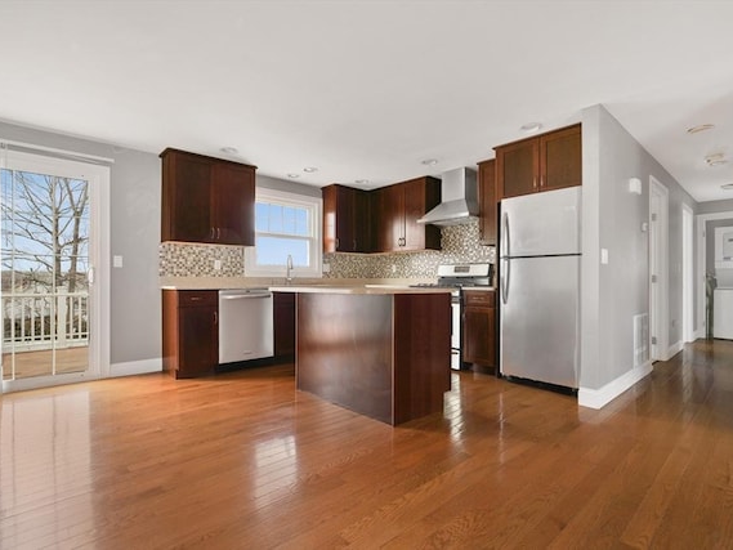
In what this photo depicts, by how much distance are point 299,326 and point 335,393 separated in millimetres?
750

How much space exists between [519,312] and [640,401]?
1.12 metres

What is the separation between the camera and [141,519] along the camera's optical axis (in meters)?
1.62

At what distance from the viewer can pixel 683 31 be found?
6.55ft

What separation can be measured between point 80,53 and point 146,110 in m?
0.79

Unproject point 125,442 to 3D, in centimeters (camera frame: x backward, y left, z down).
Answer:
(-239, 139, 97)

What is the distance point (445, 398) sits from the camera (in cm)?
320

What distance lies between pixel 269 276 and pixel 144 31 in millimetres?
3260

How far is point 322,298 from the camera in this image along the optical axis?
3.21m

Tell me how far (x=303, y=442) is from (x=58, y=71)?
2740mm

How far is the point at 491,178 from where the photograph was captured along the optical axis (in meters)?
4.28

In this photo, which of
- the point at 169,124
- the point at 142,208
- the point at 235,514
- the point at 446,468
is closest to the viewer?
the point at 235,514

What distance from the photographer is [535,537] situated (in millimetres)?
1453

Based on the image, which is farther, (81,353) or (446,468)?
(81,353)

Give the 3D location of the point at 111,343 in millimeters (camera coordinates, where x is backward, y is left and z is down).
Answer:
(-3964, 2445, 658)

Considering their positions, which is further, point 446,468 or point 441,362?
point 441,362

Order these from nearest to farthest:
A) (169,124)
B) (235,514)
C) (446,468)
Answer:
(235,514)
(446,468)
(169,124)

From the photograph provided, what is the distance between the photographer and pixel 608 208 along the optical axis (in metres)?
3.04

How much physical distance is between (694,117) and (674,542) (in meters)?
3.15

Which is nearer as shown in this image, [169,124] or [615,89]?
[615,89]

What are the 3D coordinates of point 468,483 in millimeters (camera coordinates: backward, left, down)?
(-1842, -477, 972)

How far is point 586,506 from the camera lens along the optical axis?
1.64 m

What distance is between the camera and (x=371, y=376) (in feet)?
9.04
